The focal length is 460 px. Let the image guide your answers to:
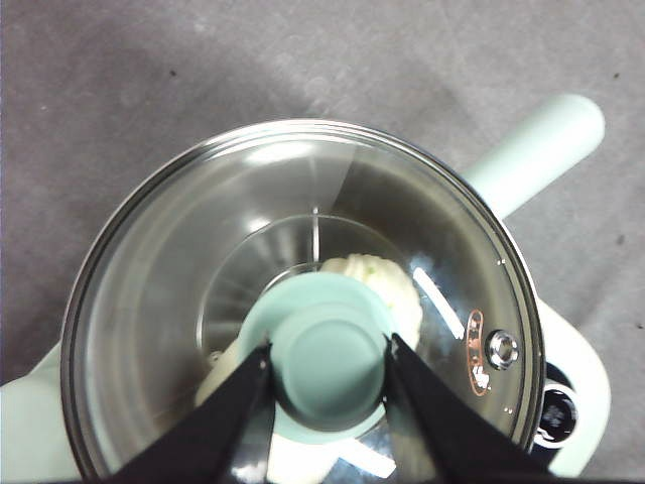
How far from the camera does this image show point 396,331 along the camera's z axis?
12.6 centimetres

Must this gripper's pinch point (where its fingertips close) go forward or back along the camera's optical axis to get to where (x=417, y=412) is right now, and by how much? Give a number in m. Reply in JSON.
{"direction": "back", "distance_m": 0.036}

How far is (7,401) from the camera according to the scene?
0.662 ft

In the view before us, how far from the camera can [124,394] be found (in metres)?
0.15

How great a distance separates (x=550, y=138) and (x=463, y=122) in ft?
0.43

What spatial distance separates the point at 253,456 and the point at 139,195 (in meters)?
0.09

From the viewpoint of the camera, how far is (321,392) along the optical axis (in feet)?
0.35

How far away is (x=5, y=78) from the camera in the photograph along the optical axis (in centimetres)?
30.4

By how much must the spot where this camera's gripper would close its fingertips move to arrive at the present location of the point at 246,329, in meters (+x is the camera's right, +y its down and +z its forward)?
(-0.024, -0.005, 0.005)

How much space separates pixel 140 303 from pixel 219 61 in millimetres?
214

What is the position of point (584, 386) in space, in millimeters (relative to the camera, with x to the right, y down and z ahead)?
(139, 79, 252)

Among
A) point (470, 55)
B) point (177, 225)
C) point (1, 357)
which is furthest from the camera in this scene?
point (470, 55)

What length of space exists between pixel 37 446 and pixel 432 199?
0.20 meters

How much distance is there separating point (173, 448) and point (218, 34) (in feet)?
1.01

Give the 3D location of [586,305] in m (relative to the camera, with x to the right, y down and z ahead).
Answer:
(0.180, 0.044, 0.323)

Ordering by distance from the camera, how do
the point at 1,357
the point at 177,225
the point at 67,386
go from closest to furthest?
the point at 67,386 < the point at 177,225 < the point at 1,357

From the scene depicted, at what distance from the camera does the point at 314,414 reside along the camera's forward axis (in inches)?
4.16

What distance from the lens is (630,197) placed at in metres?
0.34

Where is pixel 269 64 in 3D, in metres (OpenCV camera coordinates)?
(-0.042, -0.126, 0.323)

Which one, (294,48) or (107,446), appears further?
(294,48)

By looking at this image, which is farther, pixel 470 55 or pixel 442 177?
pixel 470 55

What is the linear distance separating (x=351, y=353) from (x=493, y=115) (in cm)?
27.9

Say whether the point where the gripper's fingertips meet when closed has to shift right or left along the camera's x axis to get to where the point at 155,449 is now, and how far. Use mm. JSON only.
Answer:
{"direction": "left", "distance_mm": 29}

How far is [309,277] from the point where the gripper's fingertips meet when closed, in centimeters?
2.1

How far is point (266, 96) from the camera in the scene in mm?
319

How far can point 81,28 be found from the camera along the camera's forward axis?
313mm

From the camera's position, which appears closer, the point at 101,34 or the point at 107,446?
the point at 107,446
